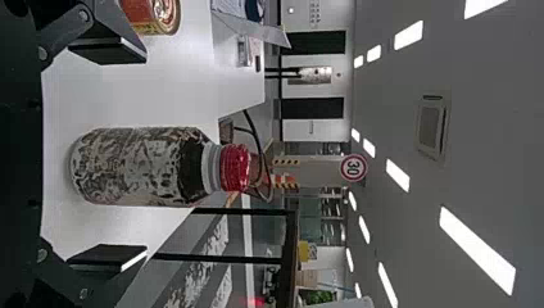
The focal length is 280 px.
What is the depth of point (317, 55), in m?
7.743
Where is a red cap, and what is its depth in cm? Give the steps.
Position in the image: (235, 167)
Endpoints: (233, 190), (236, 144)
Apparent span = √((236 − 233)² + (190 − 144)²) = 46 px
Actual span ≈ 3.7 cm
Distance from the camera = focal length × actual span / apparent span = 280 × 3.7 / 46 = 22.5 cm
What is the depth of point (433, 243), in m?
3.405
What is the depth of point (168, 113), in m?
0.373
